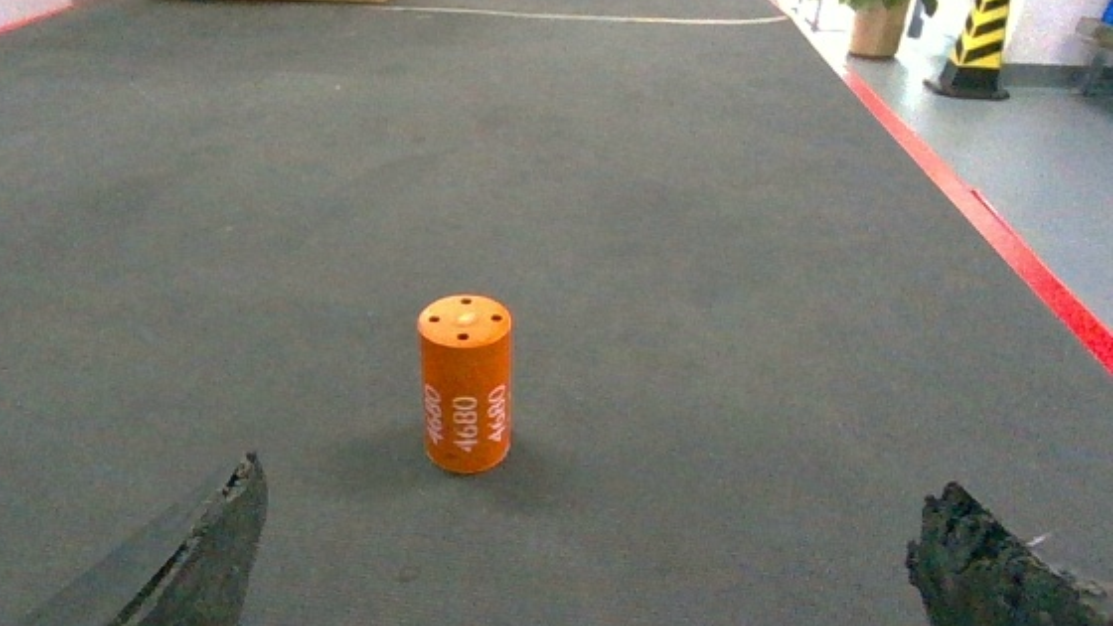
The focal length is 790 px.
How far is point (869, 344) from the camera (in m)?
0.512
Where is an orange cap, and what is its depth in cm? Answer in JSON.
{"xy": [468, 384], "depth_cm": 37.3}
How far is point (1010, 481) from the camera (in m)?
0.402
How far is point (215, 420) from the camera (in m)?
0.441
